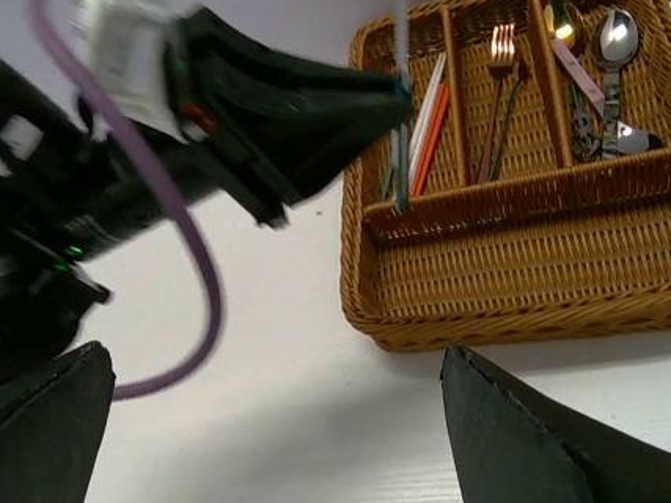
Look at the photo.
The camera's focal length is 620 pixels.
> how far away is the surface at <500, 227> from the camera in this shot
Around 54.9 centimeters.
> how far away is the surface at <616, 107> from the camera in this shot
Around 57.1 centimeters.
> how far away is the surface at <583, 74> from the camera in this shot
Around 60.0 centimeters.
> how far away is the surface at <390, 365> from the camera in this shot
Around 51.4 centimeters.
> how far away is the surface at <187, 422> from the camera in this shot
Around 54.7 centimeters.
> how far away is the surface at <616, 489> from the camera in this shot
Around 6.9 centimeters.
